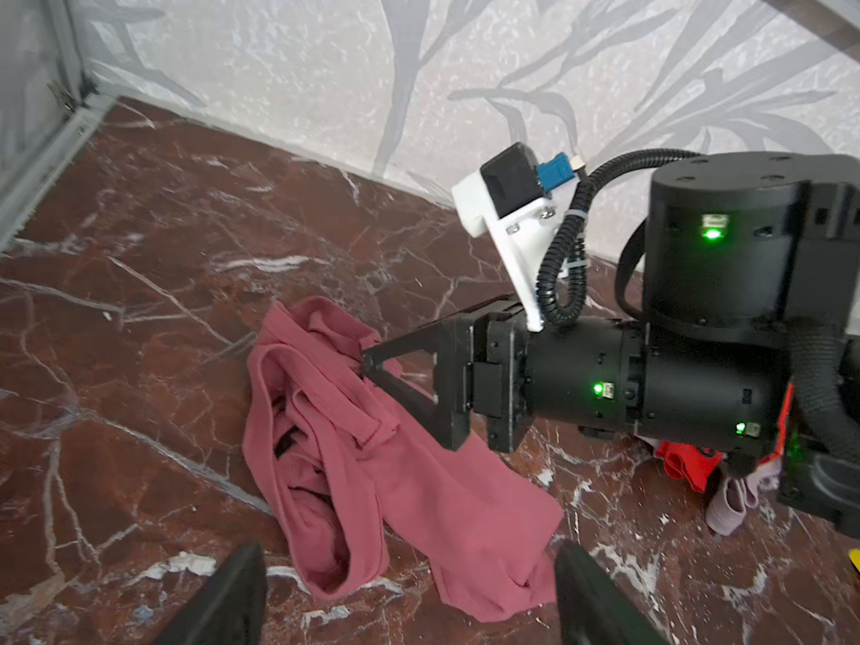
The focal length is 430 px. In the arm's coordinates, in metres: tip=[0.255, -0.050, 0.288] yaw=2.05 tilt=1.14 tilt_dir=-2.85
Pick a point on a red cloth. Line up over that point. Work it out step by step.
Red cloth: pixel (365, 470)
Where the gripper would land: (268, 635)
Gap right in the picture ≈ 0.057 m
Gap up in the picture ≈ 0.109 m
Picture right, in the arm's axes = (cos(yaw), sin(yaw)) = (cos(2.05), sin(2.05)) = (-0.461, 0.887)
Picture up, in the arm's axes = (-sin(yaw), cos(yaw)) = (-0.887, -0.461)
Move = gap right * picture right + gap up * picture up = 0.057 * (-0.461, 0.887) + 0.109 * (-0.887, -0.461) = (-0.123, 0.000) m
Target = tip + move = (0.255, -0.050) + (-0.123, 0.000) = (0.132, -0.050) m
Length of the move = sqrt((-0.123)^2 + 0.000^2) = 0.123 m
Already lined up (within 0.02 m)? 0.123 >= 0.02, so no
